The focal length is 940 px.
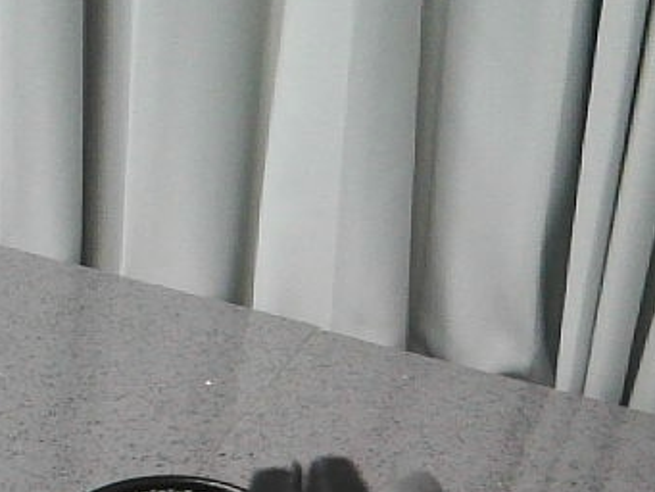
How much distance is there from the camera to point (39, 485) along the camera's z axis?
488 millimetres

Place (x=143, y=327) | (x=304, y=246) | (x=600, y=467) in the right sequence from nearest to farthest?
(x=600, y=467), (x=143, y=327), (x=304, y=246)

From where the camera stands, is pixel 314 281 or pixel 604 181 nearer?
pixel 604 181

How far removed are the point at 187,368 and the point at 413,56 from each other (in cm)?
27.7

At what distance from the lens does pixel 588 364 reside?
725 mm

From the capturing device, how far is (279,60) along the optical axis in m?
0.72

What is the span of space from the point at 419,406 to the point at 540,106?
23.7cm

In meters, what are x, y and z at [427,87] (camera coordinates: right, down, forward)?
(0.075, -0.119, 0.715)

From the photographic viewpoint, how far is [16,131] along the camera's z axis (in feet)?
2.51

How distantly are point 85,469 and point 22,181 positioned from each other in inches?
13.76

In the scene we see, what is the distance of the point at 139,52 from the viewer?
721 mm

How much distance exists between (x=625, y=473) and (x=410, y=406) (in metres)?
0.14

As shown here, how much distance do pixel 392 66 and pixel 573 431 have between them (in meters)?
0.29

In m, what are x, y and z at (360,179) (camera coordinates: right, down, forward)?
(0.024, -0.049, 0.702)

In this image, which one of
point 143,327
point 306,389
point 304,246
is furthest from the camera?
point 304,246

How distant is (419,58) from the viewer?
27.64 inches

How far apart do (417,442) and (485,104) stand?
10.55 inches

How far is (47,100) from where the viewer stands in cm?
75.6

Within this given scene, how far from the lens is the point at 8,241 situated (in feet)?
2.65

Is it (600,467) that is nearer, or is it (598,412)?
(600,467)

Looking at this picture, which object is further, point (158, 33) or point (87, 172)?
point (87, 172)

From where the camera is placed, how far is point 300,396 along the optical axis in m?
0.63

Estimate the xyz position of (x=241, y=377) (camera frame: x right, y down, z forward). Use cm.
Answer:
(-5.9, 9.0, 64.0)
